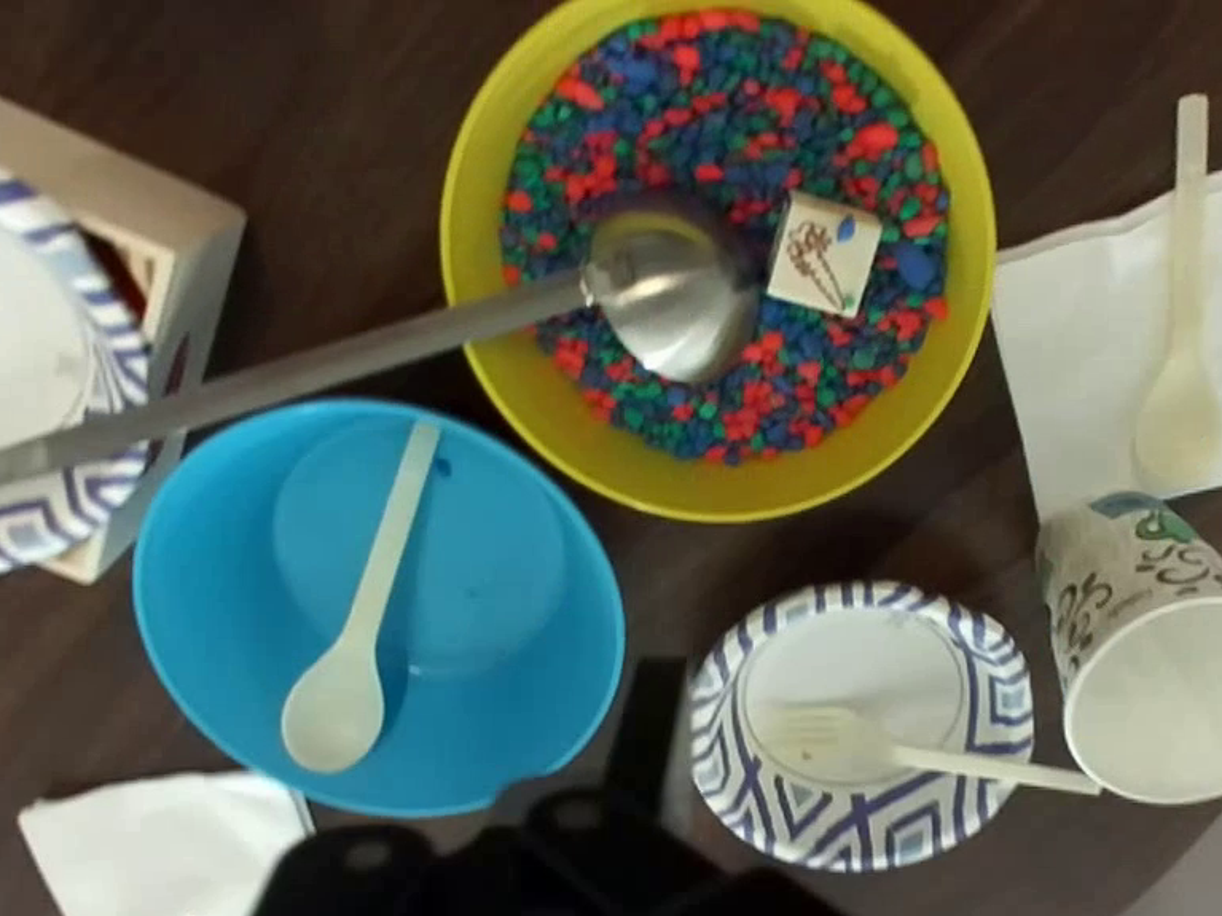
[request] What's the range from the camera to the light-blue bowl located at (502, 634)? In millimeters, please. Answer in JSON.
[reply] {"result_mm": 501}
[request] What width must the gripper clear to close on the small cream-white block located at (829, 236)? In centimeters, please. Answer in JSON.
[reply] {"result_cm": 3.1}
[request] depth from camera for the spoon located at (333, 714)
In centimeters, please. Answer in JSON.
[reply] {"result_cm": 47.4}
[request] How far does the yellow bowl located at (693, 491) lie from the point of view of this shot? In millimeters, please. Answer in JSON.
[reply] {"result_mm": 419}
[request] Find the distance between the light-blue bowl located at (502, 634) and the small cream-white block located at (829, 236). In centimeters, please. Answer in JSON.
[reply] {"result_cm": 23.0}
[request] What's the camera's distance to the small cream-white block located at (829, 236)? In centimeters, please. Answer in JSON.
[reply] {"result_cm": 36.9}
